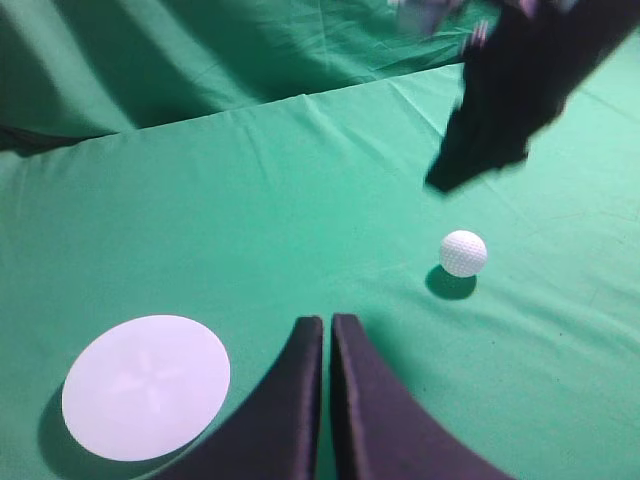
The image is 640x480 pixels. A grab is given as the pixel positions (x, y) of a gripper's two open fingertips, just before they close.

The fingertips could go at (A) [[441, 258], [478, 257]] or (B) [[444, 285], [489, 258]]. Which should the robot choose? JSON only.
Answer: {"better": "B", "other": "too_narrow"}

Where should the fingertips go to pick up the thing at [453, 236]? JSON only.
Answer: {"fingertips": [[414, 263], [508, 277]]}

